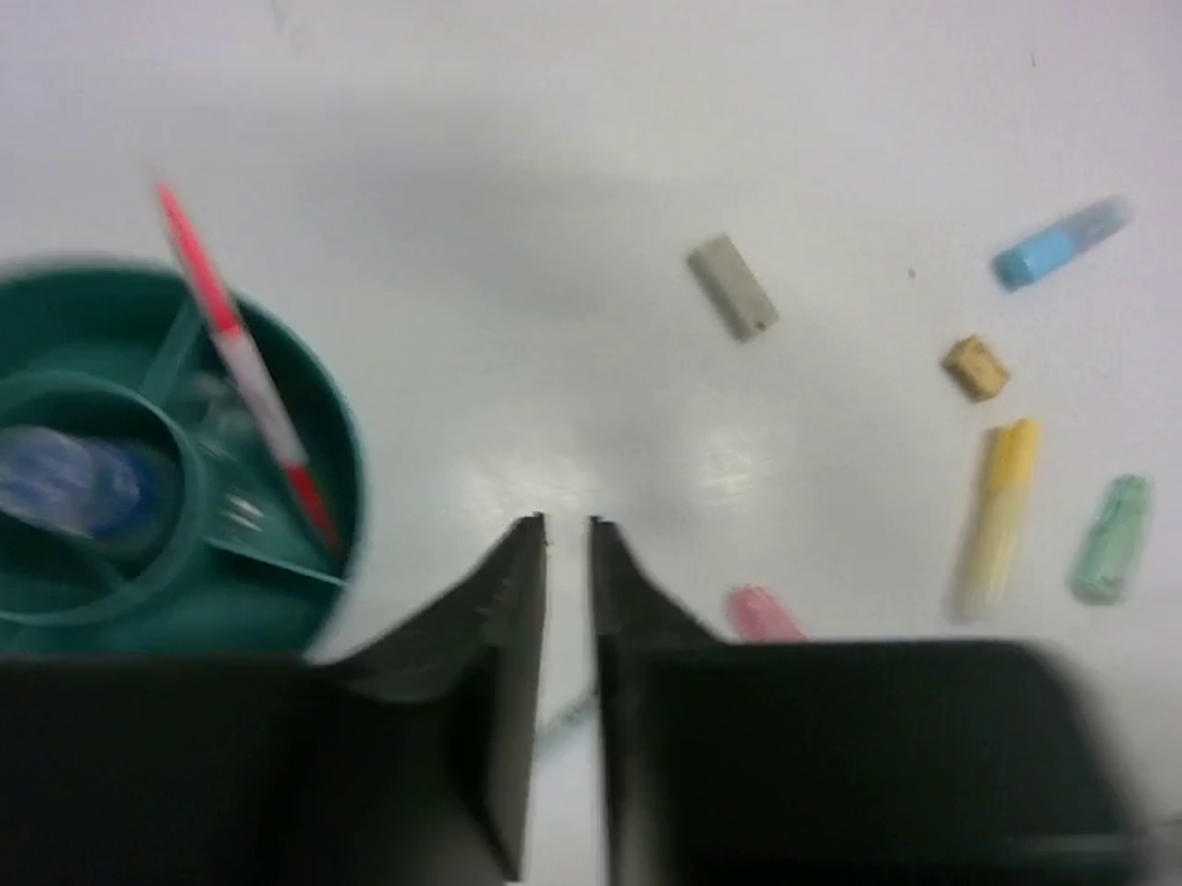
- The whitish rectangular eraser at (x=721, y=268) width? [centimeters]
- around 2.6 centimeters
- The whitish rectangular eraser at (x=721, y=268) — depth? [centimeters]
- around 38.4 centimeters
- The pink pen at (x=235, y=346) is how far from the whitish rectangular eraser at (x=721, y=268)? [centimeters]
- around 24.8 centimeters
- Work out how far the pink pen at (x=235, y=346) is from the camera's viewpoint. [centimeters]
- around 22.2 centimeters
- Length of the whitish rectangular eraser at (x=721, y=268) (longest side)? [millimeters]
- around 56 millimeters
